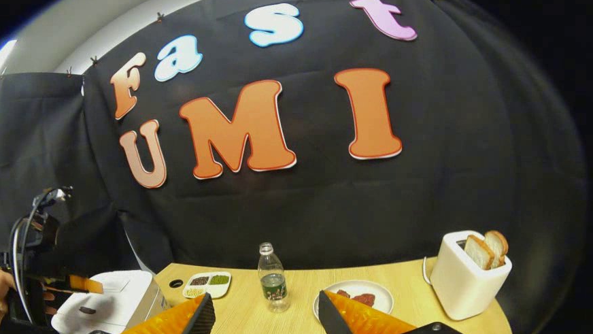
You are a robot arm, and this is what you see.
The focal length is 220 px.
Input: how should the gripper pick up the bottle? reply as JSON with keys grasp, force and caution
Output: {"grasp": "close on the sides of the body, keeping it upright", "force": "light to moderate", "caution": "don't squeeze hard or tip it"}
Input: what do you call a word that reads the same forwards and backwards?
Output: It's called a palindrome, like "level".
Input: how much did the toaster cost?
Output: Can't tell the toaster's price from a photo.
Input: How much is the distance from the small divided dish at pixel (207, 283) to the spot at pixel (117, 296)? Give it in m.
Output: 0.364
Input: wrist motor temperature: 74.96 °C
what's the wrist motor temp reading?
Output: 74.96 °C
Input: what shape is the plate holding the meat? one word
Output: round
